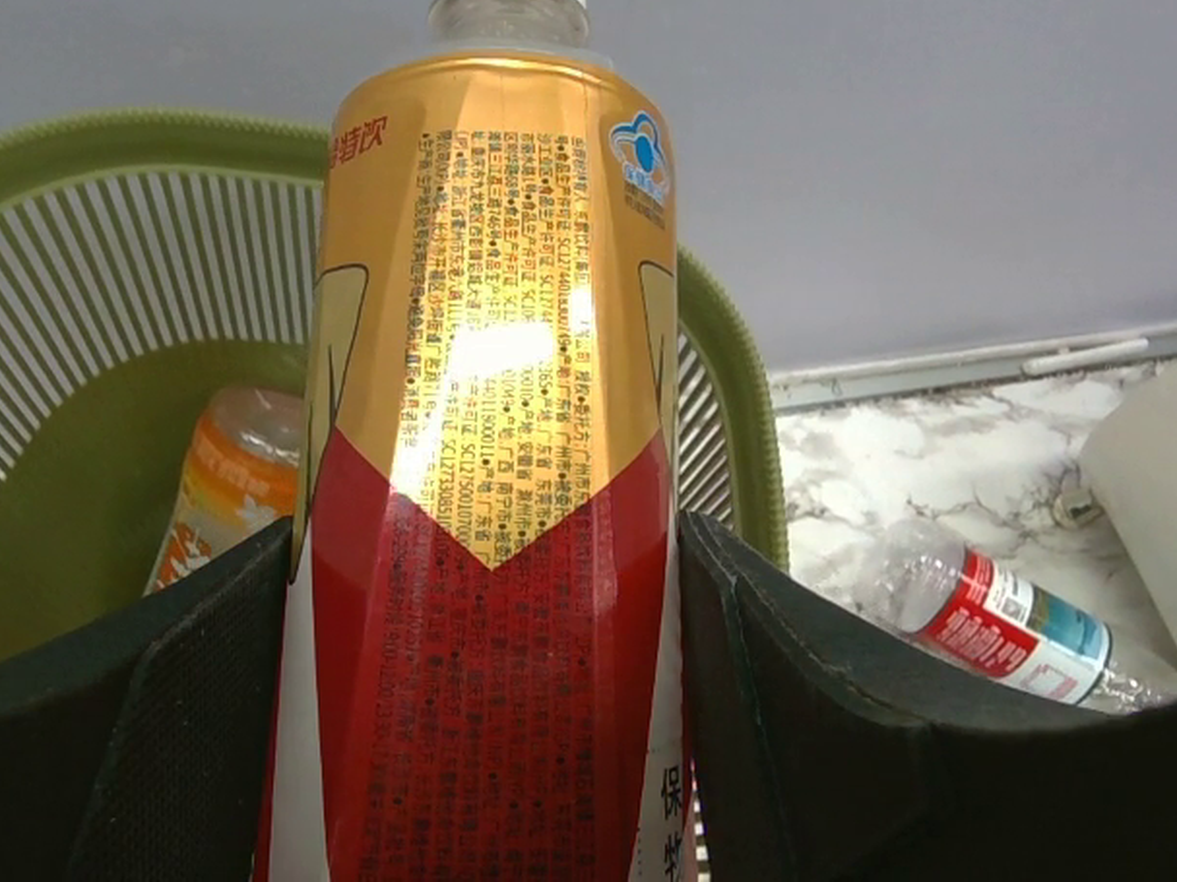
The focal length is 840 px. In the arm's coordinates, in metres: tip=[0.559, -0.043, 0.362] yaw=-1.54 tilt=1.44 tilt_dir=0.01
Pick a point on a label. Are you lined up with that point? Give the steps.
Label: pixel (1009, 629)
Where the gripper would land if it went straight down: (488, 531)
Offset right in the picture: about 0.324 m
Offset up in the picture: about 0.088 m (measured in the arm's xy plane; from this camera angle, the point appears below the landing spot)
Picture right, in the arm's axes = (cos(yaw), sin(yaw)) = (cos(-1.54), sin(-1.54)) = (0.031, -1.000)
Picture up, in the arm's axes = (-sin(yaw), cos(yaw)) = (1.000, 0.031)
Move = offset right * picture right + offset up * picture up = 0.324 * (0.031, -1.000) + 0.088 * (1.000, 0.031) = (0.098, -0.321) m
Target = tip + move = (0.559, -0.043) + (0.098, -0.321) = (0.657, -0.364) m
Distance to move = sqrt(0.098^2 + (-0.321)^2) = 0.336 m
Lined up (within 0.02 m)? 0.336 >= 0.02, so no
